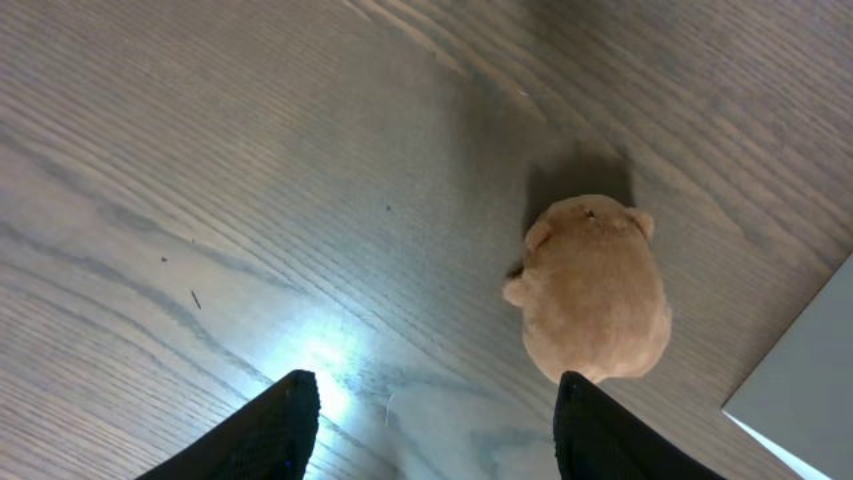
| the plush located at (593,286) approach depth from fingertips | 11.5 centimetres |
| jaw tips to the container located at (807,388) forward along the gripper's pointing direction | 12.7 centimetres |
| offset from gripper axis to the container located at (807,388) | 23.3 centimetres to the right and 12.6 centimetres down |
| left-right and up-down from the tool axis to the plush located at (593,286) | 8.3 centimetres to the right and 4.4 centimetres down |
